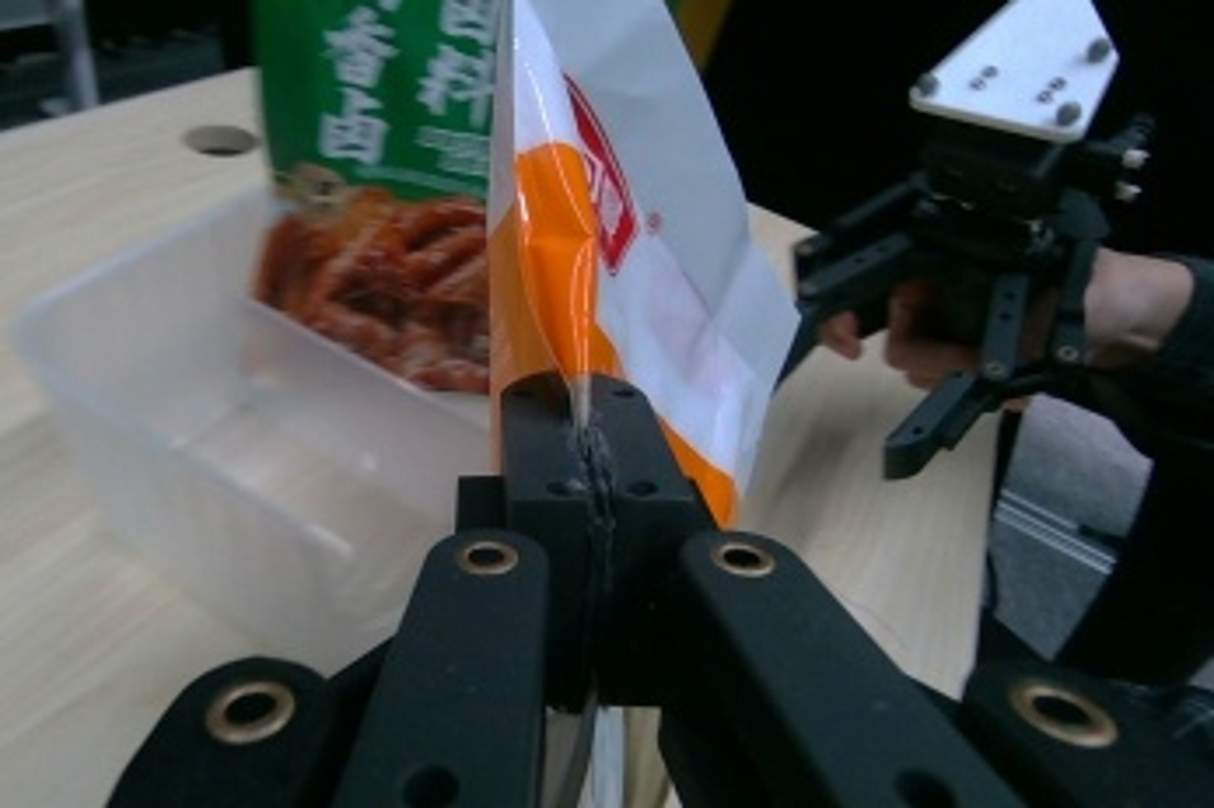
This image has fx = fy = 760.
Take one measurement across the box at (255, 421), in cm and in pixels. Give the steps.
Real span ~ 9.7 cm
Edge pixels: (138, 545), (331, 342)
Apparent span = sqrt((331 - 138)**2 + (545 - 342)**2) = 280 px
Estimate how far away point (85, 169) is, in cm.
46.2
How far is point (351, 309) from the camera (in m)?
0.32
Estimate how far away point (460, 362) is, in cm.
34.5
